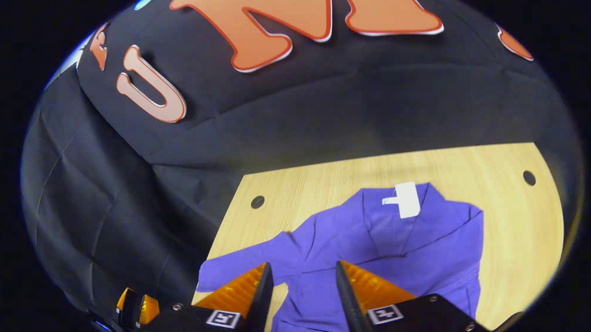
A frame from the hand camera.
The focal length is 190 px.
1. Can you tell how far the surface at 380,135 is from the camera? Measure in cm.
The depth is 43.5 cm.
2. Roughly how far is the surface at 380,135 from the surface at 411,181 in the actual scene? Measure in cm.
About 15.3 cm apart.
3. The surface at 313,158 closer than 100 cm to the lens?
Yes.
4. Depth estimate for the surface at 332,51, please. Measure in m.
It's roughly 0.251 m from the lens.
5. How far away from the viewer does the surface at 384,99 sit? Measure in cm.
I'd say 32.6 cm.
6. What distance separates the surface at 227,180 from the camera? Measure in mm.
The camera is 755 mm from the surface at 227,180.
